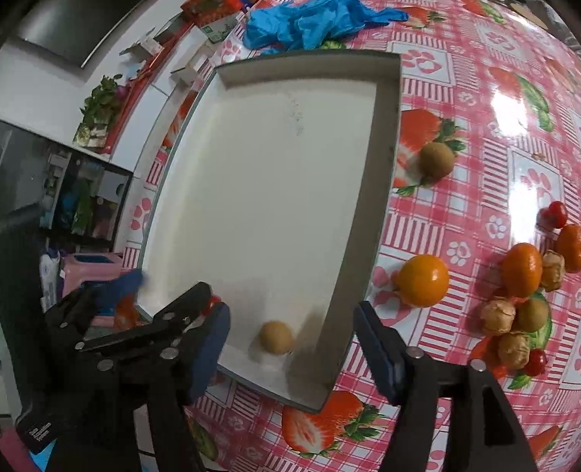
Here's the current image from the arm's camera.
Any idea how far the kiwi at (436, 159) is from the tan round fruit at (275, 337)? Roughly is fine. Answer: 7in
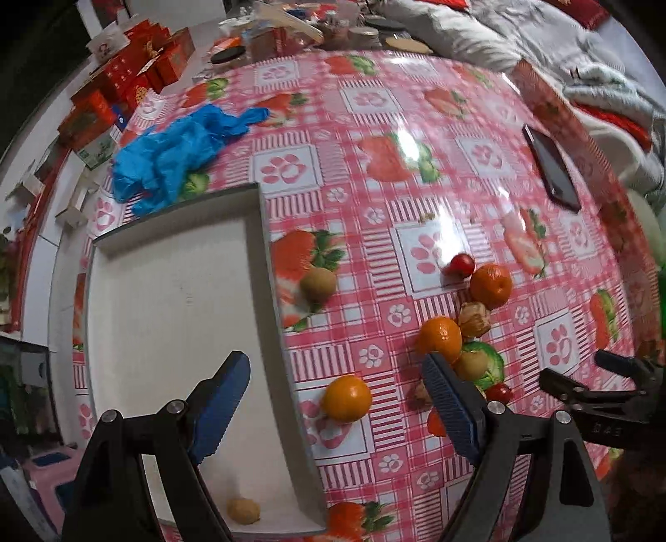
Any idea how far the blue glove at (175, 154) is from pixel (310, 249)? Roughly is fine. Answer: 8in
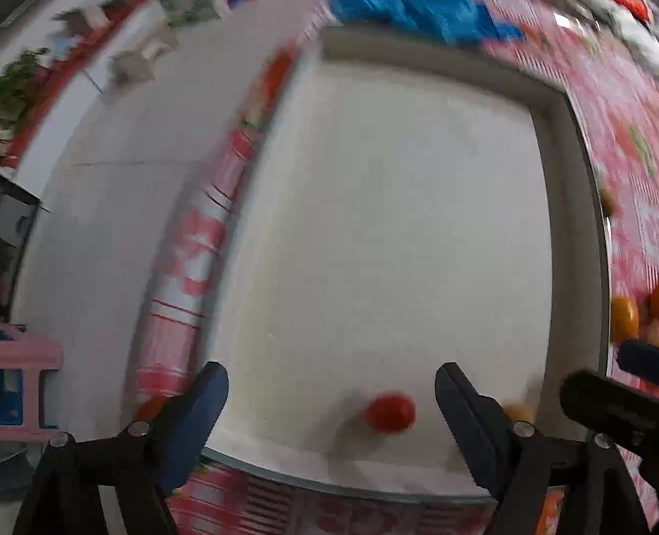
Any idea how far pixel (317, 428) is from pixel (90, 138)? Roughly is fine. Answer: 58in
